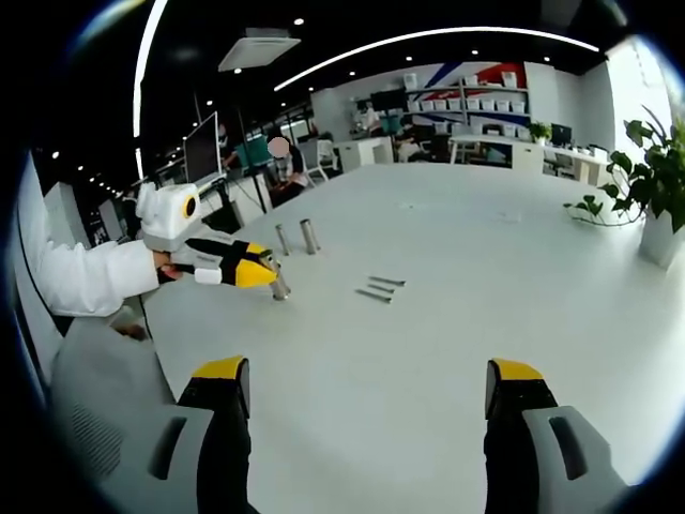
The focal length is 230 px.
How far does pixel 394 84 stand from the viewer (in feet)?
13.286

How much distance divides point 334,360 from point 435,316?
0.399 feet

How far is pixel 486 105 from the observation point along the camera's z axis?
3250mm

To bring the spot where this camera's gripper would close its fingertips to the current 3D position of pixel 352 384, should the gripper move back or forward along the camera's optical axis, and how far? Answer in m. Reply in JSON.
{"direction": "forward", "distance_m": 0.067}

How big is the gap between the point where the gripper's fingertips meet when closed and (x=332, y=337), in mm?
128

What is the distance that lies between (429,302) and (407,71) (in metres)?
5.736

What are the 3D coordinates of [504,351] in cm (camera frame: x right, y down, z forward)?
(14.9, 9.0, 18.0)

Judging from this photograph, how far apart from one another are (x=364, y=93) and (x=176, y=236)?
591.6 centimetres

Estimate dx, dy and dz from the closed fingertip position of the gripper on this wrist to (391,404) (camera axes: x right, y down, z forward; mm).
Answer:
(27, 62, 43)

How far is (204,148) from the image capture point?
0.646 m

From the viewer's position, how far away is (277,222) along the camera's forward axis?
2.050 ft

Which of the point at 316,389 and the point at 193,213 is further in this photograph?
the point at 193,213

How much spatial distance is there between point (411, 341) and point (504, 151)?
490.2cm

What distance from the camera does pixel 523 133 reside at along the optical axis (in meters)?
3.078

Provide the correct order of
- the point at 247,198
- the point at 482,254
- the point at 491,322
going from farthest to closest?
the point at 247,198, the point at 482,254, the point at 491,322

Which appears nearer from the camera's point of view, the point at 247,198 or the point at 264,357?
the point at 264,357

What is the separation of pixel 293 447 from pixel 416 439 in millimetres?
104

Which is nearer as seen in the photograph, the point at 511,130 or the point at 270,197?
the point at 270,197

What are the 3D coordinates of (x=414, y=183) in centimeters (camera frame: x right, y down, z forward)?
(19.5, -25.9, 70.5)

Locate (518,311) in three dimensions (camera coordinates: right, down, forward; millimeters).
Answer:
(192, 58, 215)

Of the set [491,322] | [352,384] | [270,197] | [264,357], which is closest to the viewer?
[352,384]

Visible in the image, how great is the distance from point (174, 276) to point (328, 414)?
243 mm

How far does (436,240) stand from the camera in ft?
1.250

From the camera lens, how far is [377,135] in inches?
152.24

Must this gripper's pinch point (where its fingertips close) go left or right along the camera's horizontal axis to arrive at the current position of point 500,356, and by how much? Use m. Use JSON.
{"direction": "right", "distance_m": 0.139}

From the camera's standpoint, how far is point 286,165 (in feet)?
7.238

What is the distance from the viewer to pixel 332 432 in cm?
15.4
